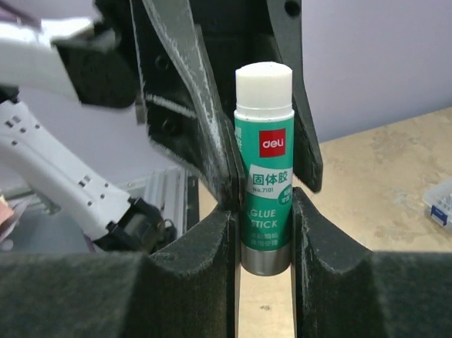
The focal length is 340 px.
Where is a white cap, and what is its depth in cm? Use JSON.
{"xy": [264, 78], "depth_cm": 10.1}
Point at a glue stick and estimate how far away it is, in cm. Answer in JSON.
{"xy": [264, 108], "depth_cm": 10.4}
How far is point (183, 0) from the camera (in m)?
0.129
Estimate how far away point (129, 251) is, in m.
0.455
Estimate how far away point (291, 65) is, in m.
0.139
